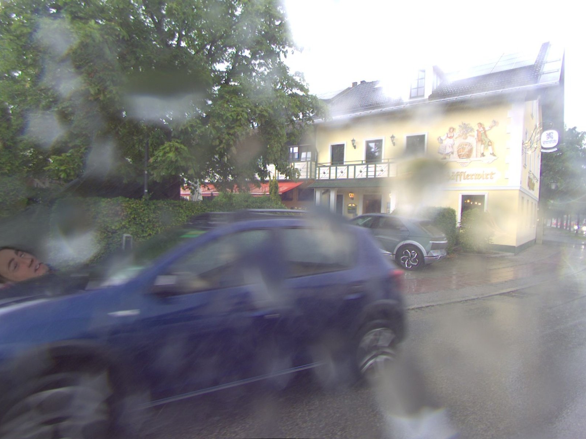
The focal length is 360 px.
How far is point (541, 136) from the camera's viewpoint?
15.7 m

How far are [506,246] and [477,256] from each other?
2.17m

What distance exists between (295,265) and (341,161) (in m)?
18.5

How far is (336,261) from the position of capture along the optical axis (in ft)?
10.8

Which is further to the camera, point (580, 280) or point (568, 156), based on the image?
point (568, 156)

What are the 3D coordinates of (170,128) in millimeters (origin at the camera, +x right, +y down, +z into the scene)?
(-2572, -1838, 7515)

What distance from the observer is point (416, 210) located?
13.7 metres

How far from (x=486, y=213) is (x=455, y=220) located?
68.8 inches

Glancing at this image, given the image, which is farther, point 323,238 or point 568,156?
point 568,156

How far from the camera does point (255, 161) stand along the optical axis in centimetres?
1095

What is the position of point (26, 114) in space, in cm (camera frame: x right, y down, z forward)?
(-584, -221, 771)

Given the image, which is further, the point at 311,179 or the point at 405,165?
the point at 311,179

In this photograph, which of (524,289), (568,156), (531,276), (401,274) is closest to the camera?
(401,274)

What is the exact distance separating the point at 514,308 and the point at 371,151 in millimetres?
9975

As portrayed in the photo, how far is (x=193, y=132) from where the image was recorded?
24.7 ft

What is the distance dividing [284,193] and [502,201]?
42.4ft

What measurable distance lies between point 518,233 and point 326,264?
1844 cm

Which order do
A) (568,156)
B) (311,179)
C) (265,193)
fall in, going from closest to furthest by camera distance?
(265,193), (311,179), (568,156)

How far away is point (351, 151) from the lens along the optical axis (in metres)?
20.9

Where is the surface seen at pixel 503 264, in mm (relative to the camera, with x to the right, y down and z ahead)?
(9383, 1940, 16460)

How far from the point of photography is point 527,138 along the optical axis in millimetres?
19365

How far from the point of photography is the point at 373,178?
732 inches

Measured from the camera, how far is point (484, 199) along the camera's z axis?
1688cm
